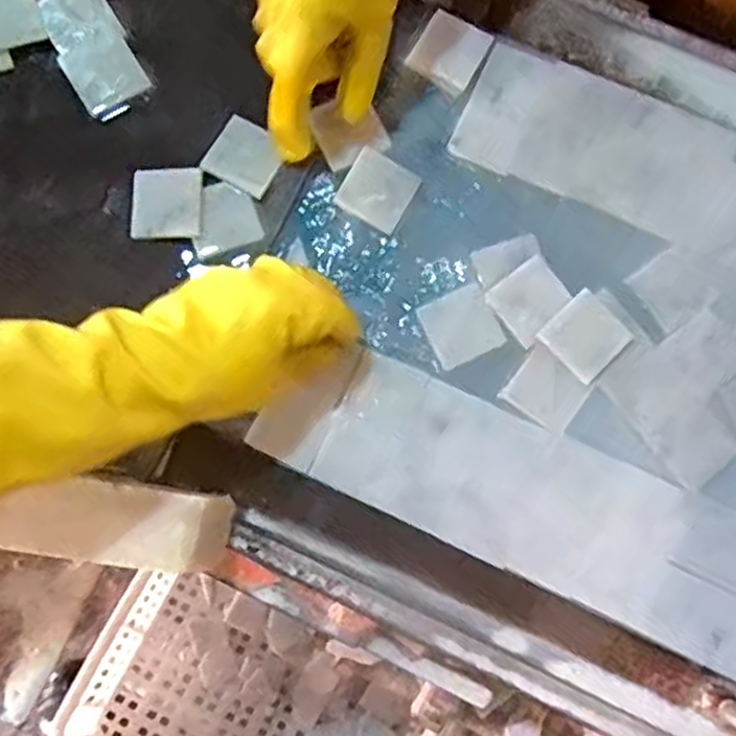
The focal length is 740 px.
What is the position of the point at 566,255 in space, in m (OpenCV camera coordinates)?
(0.140, -0.079, 0.521)

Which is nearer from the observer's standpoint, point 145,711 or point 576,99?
point 576,99

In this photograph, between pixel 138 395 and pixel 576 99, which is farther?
pixel 576 99

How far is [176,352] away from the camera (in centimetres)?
40.7

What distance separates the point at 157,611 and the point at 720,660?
0.79 metres

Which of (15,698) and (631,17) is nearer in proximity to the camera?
(15,698)

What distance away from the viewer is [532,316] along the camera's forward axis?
0.51m

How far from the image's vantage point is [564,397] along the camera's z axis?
0.51 m

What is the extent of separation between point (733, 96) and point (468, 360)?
0.28 m

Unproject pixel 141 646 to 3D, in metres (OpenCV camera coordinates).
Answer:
(-0.312, 0.384, 1.030)

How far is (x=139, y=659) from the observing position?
102.3 cm

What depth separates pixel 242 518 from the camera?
0.51 metres

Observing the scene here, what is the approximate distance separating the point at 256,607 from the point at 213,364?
0.74 m

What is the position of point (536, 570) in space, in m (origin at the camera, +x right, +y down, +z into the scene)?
(0.112, 0.135, 0.492)

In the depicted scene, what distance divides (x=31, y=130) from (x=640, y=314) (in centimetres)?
44.9

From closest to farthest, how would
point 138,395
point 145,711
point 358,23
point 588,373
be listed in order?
point 138,395
point 358,23
point 588,373
point 145,711

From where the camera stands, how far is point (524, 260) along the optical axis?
1.708ft

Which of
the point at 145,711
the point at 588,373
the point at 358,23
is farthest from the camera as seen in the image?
the point at 145,711

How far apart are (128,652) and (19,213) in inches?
27.84

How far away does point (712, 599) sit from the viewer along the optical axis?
480 mm

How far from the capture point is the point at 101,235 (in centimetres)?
52.9

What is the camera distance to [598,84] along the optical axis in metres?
0.53

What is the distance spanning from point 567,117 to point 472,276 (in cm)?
13.7
